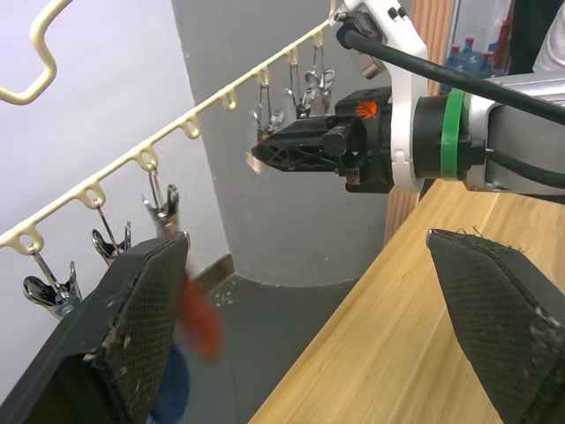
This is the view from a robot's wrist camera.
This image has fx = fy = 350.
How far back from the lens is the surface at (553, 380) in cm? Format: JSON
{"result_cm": 5.9}

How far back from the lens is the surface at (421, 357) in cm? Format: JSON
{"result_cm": 32.2}

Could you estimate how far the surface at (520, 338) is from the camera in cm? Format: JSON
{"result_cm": 6.6}

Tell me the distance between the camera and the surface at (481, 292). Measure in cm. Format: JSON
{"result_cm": 7.8}

